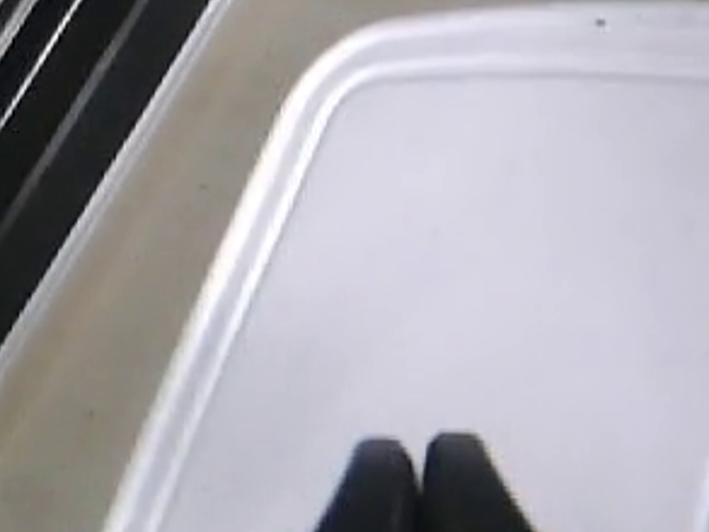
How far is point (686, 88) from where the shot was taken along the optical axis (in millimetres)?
202

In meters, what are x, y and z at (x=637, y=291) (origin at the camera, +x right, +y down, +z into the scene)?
(0.047, 0.004, 0.196)

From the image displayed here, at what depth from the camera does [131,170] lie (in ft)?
1.240

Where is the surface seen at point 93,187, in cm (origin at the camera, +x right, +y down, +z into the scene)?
(-8.0, -2.4, 37.0)

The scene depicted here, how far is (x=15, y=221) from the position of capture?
0.355 metres

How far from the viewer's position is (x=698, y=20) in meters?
0.202

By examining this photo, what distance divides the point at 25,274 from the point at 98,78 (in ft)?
0.207

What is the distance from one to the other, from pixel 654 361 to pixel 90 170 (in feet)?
0.734

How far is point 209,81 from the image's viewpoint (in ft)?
1.263

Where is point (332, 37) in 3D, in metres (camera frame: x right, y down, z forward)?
(-0.007, -0.071, 0.368)

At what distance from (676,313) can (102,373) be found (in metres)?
0.224

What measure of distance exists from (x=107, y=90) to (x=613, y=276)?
20.4 centimetres

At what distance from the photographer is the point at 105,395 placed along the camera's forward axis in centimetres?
36.7

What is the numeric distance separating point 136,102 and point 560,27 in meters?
0.178

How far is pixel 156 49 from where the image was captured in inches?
14.35

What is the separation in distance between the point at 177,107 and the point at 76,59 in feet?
0.131

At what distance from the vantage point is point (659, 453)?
0.181 m

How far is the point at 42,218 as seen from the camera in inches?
14.23
